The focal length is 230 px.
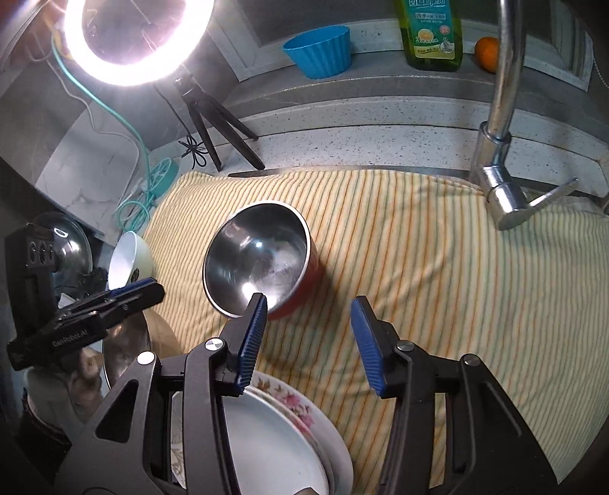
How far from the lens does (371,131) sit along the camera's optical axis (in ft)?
1.10

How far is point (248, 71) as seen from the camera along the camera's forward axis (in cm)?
40.8

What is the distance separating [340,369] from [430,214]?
0.559ft

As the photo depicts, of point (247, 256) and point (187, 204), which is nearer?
point (247, 256)

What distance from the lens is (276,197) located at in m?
0.30

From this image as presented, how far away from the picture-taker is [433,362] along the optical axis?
0.07 m

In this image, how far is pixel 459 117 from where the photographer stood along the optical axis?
262mm

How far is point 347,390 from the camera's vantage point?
0.17 m

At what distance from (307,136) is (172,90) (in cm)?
24.5

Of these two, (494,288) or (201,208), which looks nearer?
(494,288)

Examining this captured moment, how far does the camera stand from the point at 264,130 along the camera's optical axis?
1.355ft

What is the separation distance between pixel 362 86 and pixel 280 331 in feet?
1.14

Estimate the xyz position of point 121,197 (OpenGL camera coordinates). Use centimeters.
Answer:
(-53.4, 12.7, -51.5)

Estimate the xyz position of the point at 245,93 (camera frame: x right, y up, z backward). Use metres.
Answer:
(-0.120, 0.292, -0.388)

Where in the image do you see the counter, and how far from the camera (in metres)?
(343,126), 0.361 metres

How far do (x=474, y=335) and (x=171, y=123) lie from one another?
0.67 meters

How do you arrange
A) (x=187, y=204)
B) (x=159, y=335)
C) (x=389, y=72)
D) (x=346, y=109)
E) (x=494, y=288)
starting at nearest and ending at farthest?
1. (x=494, y=288)
2. (x=159, y=335)
3. (x=389, y=72)
4. (x=346, y=109)
5. (x=187, y=204)

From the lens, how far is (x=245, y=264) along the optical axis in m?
0.24
